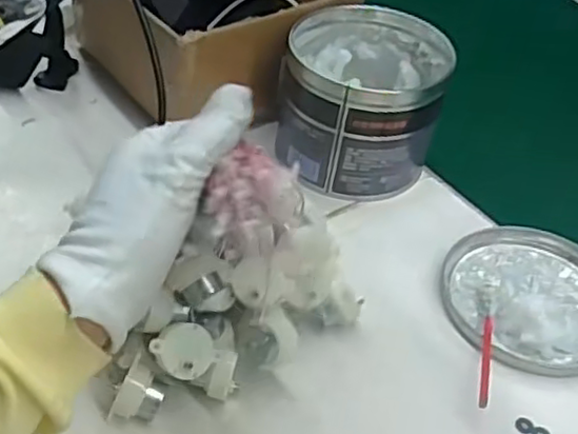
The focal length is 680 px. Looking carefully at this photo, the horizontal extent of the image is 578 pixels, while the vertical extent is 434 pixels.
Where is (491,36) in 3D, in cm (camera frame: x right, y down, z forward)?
(26.2, -23.3, 94.2)

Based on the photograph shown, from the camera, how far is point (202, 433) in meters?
0.394

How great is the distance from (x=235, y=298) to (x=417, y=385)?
130mm

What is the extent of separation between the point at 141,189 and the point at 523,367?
0.286 meters

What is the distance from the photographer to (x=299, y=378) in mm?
427

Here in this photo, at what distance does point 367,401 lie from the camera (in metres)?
0.421

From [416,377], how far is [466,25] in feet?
2.161

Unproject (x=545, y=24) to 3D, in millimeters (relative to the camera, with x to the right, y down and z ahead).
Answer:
(316, -235, 899)

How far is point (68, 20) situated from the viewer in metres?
0.672

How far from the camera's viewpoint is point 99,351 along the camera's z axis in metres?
0.318

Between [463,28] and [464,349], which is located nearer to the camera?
[464,349]

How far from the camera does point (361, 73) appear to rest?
607mm

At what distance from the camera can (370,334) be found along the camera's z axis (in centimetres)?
46.0

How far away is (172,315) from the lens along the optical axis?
0.386 m

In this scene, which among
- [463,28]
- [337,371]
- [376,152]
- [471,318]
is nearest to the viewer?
[337,371]

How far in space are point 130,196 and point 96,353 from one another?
77mm

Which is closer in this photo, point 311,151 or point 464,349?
point 464,349

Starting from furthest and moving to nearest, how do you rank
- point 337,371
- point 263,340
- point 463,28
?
point 463,28
point 337,371
point 263,340

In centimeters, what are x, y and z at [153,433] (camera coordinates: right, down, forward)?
(-8.0, 12.8, 39.0)

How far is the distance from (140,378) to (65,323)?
9.9 centimetres

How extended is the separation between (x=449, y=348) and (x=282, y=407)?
4.85 inches

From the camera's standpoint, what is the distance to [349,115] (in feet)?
1.689

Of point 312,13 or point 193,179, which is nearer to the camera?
point 193,179
